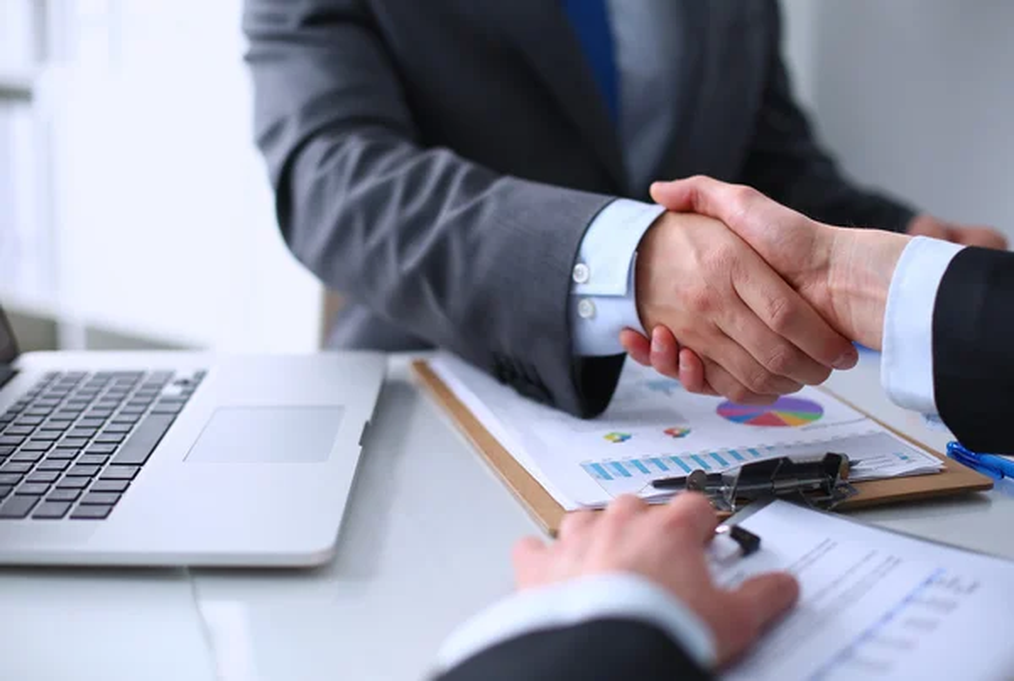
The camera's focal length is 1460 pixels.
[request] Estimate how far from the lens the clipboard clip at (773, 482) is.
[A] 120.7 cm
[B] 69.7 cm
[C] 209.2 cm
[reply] [B]
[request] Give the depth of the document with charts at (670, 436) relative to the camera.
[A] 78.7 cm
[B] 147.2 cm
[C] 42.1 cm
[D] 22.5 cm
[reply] [A]
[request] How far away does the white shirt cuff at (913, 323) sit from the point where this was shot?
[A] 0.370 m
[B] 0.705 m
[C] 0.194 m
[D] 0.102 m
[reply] [B]
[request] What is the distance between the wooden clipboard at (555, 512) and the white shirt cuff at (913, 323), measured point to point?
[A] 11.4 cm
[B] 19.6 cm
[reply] [B]
